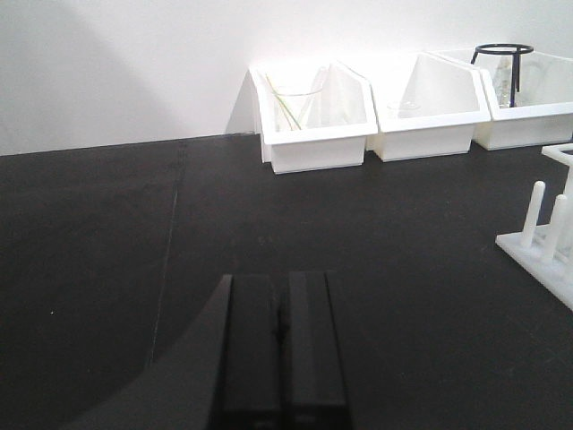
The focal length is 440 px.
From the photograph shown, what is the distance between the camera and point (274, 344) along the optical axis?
0.087 m

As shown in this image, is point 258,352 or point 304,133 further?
point 304,133

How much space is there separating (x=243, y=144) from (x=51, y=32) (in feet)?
1.126

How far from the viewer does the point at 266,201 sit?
0.551 m

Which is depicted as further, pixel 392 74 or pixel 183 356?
pixel 392 74

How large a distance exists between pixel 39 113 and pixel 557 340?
770 millimetres

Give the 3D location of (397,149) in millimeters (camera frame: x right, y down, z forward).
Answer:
(171, -66, 628)

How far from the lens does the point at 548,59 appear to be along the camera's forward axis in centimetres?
69.2

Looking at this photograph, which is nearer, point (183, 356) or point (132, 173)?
point (183, 356)

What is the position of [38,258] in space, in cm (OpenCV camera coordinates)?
(-25.1, 6.6, 46.6)

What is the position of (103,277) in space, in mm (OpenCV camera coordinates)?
(-169, 79, 429)

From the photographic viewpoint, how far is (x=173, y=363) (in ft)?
0.254

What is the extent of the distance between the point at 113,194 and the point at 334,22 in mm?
455

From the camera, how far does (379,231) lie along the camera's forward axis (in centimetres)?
47.2

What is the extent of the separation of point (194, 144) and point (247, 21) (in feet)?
0.726

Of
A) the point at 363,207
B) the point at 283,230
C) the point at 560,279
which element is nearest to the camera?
the point at 560,279

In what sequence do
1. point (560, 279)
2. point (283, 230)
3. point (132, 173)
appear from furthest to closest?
1. point (132, 173)
2. point (283, 230)
3. point (560, 279)

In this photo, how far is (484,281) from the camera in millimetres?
389

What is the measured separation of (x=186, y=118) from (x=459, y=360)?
23.85 inches

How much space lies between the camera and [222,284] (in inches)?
4.29

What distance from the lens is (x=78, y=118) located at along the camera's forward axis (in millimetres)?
753

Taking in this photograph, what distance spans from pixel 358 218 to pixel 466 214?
0.388ft

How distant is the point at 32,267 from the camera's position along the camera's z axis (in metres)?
0.451
